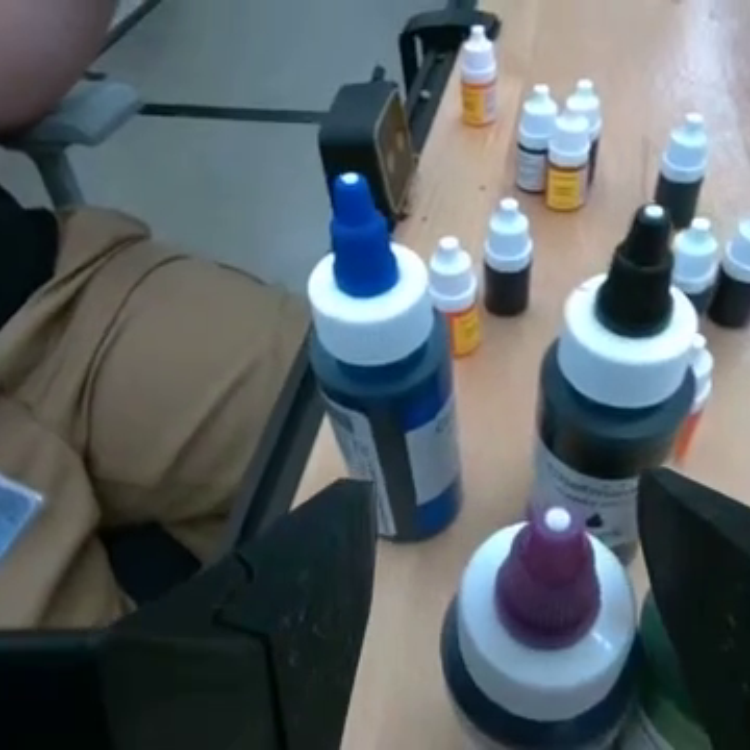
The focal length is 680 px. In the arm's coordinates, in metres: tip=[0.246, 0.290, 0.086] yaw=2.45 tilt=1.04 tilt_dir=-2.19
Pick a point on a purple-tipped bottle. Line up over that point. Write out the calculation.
Purple-tipped bottle: pixel (546, 605)
Spot straight below the gripper: (524, 671)
Error right in the image: about 0.004 m
Error up in the image: about -0.019 m (measured in the arm's xy plane; from this camera angle, the point appears above the landing spot)
Image right, in the arm's axes = (cos(yaw), sin(yaw)) = (cos(2.45), sin(2.45)) = (-0.770, 0.638)
Image up, in the arm's axes = (-sin(yaw), cos(yaw)) = (-0.638, -0.770)
Move = error right * image right + error up * image up = 0.004 * (-0.770, 0.638) + (-0.019) * (-0.638, -0.770) = (0.009, 0.017) m
Target = tip + move = (0.246, 0.290) + (0.009, 0.017) = (0.255, 0.307) m
Distance to move = sqrt(0.009^2 + 0.017^2) = 0.019 m
Lined up to begin with (within 0.02 m)? 0.019 < 0.02, so yes
